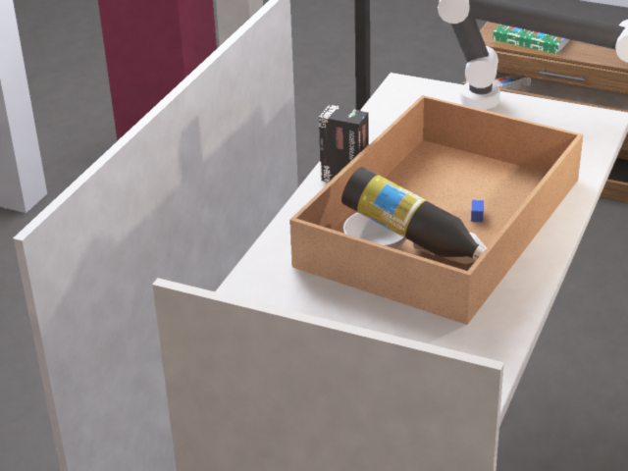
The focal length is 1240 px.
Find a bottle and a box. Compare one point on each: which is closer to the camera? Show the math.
Bottle: at (409, 216), depth ≈ 247.7 cm
Box: at (340, 138), depth ≈ 276.4 cm
Comparison: 247.7 < 276.4
Closer: bottle
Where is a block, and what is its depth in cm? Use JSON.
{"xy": [477, 211], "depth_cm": 267.2}
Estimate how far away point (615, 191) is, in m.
4.228
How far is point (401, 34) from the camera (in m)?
5.390
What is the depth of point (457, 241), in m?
2.455
